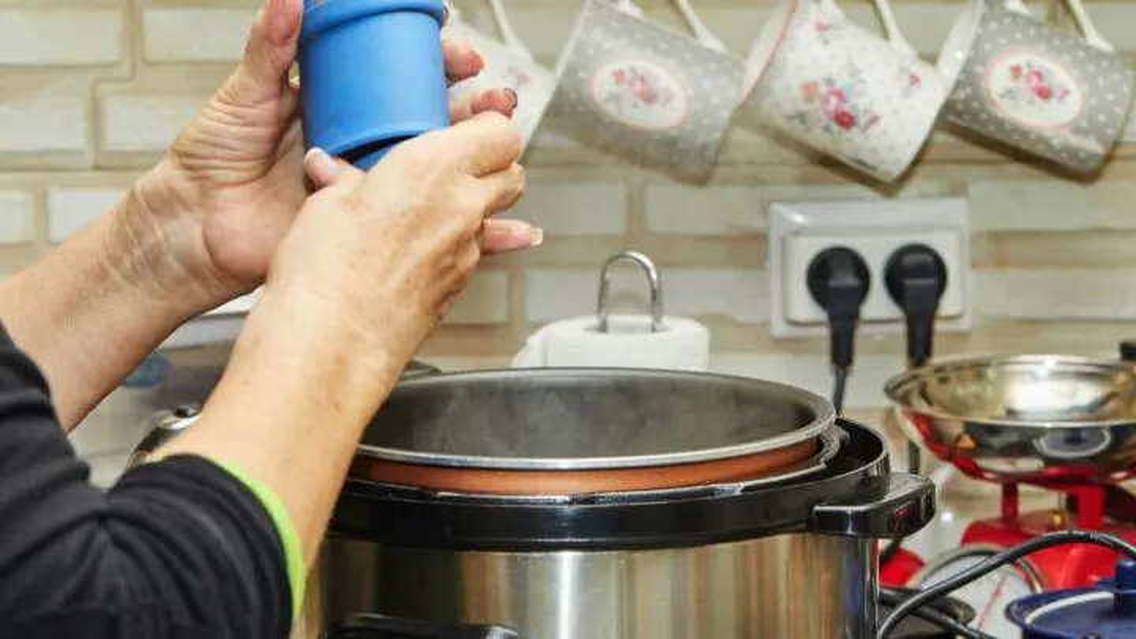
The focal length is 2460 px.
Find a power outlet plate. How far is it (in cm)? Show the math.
Location: (874, 250)
Opposite edges: (766, 267), (969, 250)
Apparent size = sqrt((969 - 766)^2 + (267 - 250)^2) = 204 px
Real size ≈ 14.5 cm
Distance = focal length * real size / apparent size = 2460 * 14.5 / 204 = 174.9 cm
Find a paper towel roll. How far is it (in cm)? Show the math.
Location: (619, 344)
Opposite edges: (524, 346), (709, 343)
Apparent size = sqrt((709 - 524)^2 + (346 - 343)^2) = 185 px
Real size ≈ 12.0 cm
Distance = focal length * real size / apparent size = 2460 * 12.0 / 185 = 159.6 cm
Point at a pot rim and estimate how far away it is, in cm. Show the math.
Location: (612, 463)
Opposite edges: (357, 448), (835, 415)
Apparent size = sqrt((835 - 357)^2 + (448 - 415)^2) = 479 px
Real size ≈ 24.8 cm
Distance = focal length * real size / apparent size = 2460 * 24.8 / 479 = 127.4 cm
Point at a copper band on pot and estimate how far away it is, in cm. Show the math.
Location: (584, 477)
Opposite edges: (354, 477), (818, 448)
Apparent size = sqrt((818 - 354)^2 + (477 - 448)^2) = 465 px
Real size ≈ 23.4 cm
Distance = focal length * real size / apparent size = 2460 * 23.4 / 465 = 123.8 cm
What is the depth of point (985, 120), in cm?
170.3
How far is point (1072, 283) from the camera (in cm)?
177.6
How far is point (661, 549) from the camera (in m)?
1.22
